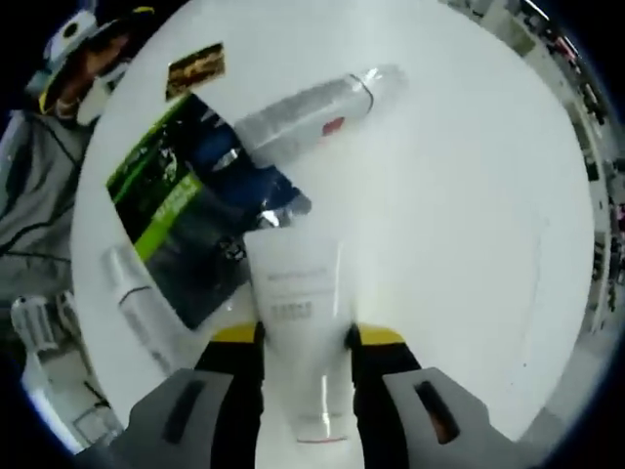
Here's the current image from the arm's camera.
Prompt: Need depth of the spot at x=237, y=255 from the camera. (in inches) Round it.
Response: ~5 inches

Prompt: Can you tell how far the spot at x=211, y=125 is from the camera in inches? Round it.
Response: ~5 inches

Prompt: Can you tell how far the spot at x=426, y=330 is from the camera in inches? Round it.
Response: ~6 inches

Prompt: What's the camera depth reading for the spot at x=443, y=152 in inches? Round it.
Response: ~6 inches

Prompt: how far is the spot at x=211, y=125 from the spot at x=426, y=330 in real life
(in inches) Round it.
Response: ~9 inches

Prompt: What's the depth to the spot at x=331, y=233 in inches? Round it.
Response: ~5 inches

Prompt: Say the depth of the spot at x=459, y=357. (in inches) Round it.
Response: ~6 inches

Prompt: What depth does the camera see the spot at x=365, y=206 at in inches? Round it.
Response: ~5 inches

